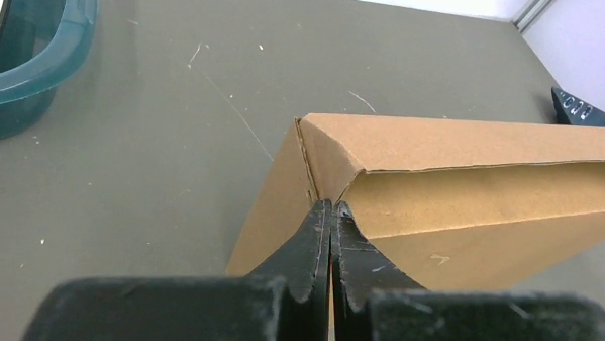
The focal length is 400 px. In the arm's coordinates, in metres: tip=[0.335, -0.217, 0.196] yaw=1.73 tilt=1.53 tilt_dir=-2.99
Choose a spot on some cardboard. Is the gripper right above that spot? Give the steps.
Cardboard: pixel (472, 204)
Spot straight below the gripper: (330, 211)
Error right in the picture ≈ 0.075 m
Error up in the picture ≈ 0.023 m
Picture right, in the arm's axes = (cos(yaw), sin(yaw)) = (cos(1.73), sin(1.73)) = (-0.159, 0.987)
Picture up, in the arm's axes = (-sin(yaw), cos(yaw)) = (-0.987, -0.159)
Move = error right × picture right + error up × picture up = 0.075 × (-0.159, 0.987) + 0.023 × (-0.987, -0.159) = (-0.035, 0.070) m
Goal = tip + move = (0.335, -0.217) + (-0.035, 0.070) = (0.300, -0.147) m
Distance to move = √((-0.035)² + 0.070²) = 0.078 m
Lined up (within 0.02 m)? 0.078 ≥ 0.02, so no
